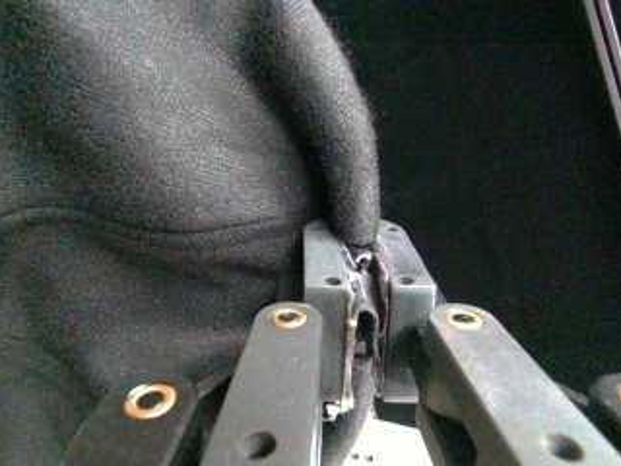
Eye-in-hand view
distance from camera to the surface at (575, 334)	1081 mm
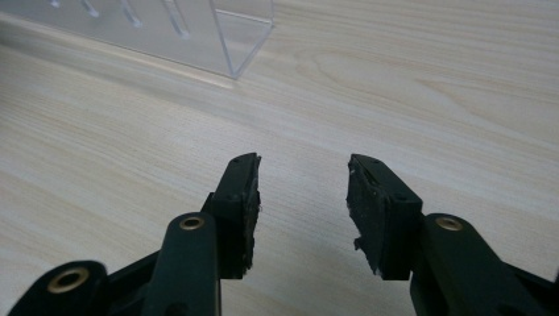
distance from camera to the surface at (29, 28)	246 mm
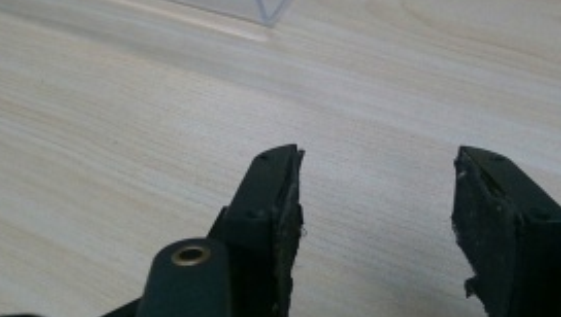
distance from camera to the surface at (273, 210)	75 mm
